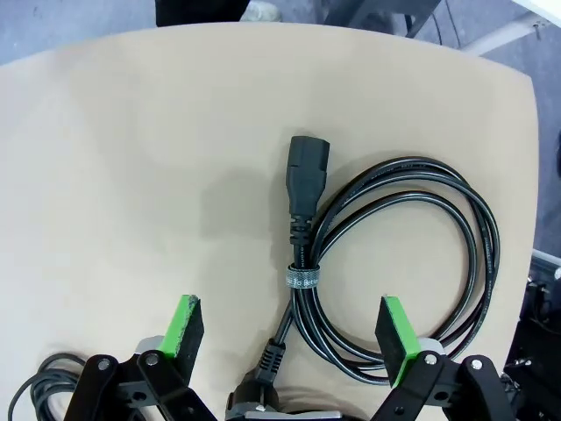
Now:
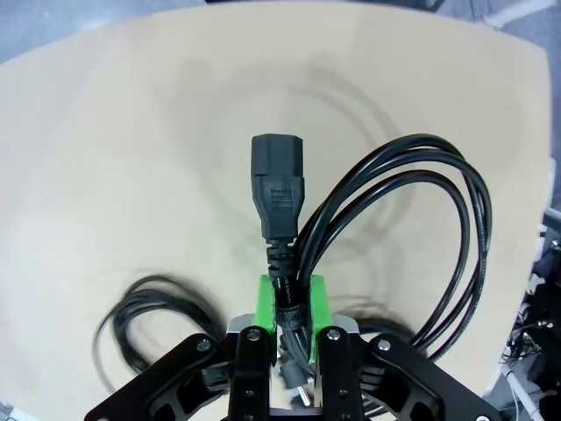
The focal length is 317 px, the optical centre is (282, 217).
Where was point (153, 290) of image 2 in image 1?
[65, 371]
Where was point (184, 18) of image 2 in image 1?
[90, 48]
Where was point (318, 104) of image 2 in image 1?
[242, 154]
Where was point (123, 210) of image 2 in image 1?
[27, 277]
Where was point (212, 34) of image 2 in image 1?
[117, 66]
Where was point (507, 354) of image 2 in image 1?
hidden
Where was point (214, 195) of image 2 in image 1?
[118, 268]
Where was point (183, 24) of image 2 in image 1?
[88, 55]
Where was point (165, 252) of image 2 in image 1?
[72, 329]
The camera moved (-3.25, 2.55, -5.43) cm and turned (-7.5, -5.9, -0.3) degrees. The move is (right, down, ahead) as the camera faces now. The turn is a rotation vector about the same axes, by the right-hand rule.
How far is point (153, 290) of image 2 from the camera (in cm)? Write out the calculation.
In image 1: (65, 371)
Lens distortion: too large to triangulate
Depth by eye ≈ 27.9 cm
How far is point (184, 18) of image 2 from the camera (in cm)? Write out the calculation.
In image 1: (90, 48)
Lens distortion: too large to triangulate
Depth by eye ≈ 21.3 cm
